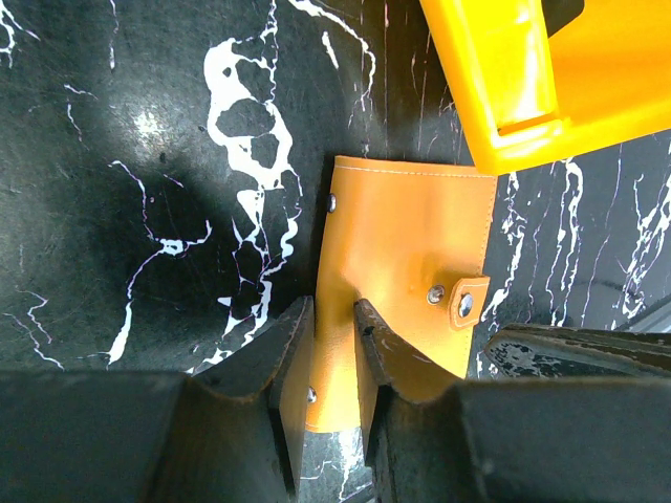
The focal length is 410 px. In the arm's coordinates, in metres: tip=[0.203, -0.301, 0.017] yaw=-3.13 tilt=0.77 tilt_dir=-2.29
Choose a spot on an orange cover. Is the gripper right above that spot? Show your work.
Orange cover: at (406, 231)
Spot straight below the gripper: (331, 308)
Error right in the picture ≈ 0.027 m
Error up in the picture ≈ 0.027 m
Picture right, in the arm's axes = (cos(yaw), sin(yaw)) = (cos(-3.13), sin(-3.13)) = (-1.000, -0.012)
Picture up, in the arm's axes = (-sin(yaw), cos(yaw)) = (0.012, -1.000)
Move = error right × picture right + error up × picture up = 0.027 × (-1.000, -0.012) + 0.027 × (0.012, -1.000) = (-0.027, -0.027) m
New position = tip + move = (0.203, -0.301) + (-0.027, -0.027) = (0.176, -0.328) m
Distance to move = √((-0.027)² + (-0.027)²) = 0.038 m
Lined up (within 0.02 m)? 0.038 ≥ 0.02, so no
